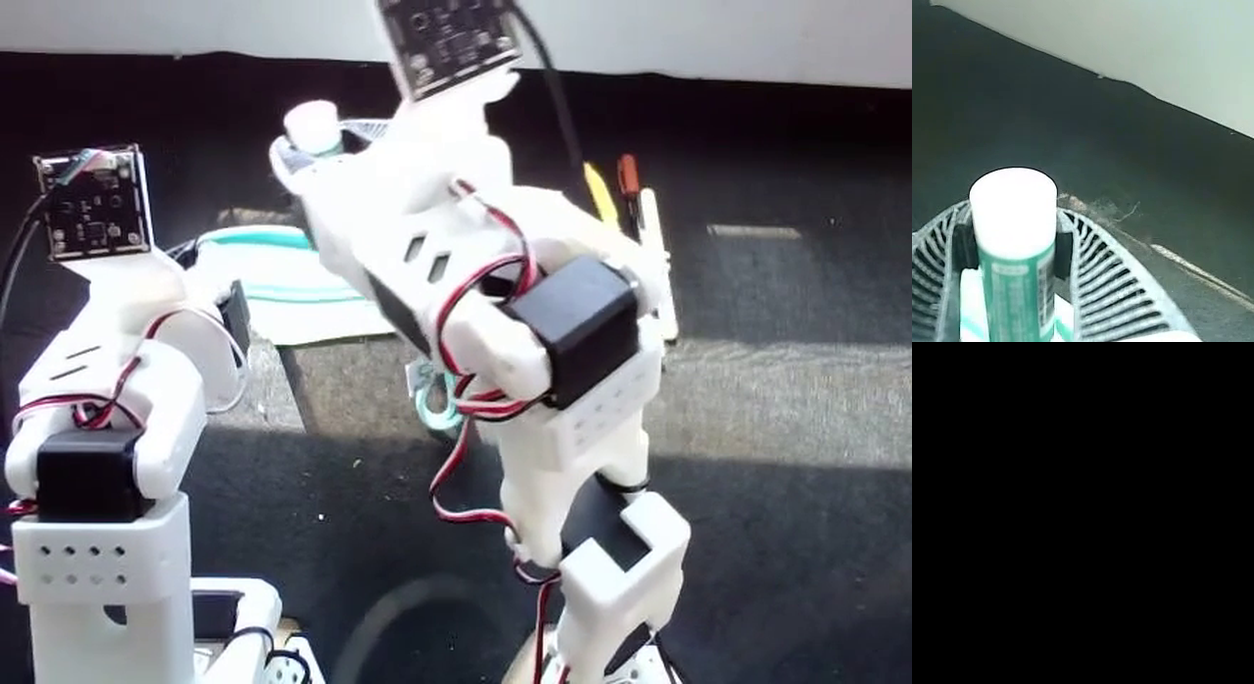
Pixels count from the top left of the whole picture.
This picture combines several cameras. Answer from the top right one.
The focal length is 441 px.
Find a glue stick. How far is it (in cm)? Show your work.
Position in the image: (1012, 292)
Edge pixels: (982, 277), (1052, 277)
Size in the image = 1052 - 982 = 70 px
Actual size: about 2.0 cm
Depth = focal length * actual size / size in the image = 441 * 2.0 / 70 = 12.6 cm
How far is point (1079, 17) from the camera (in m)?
0.56
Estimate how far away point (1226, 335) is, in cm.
37.3
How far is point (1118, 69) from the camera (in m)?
0.57
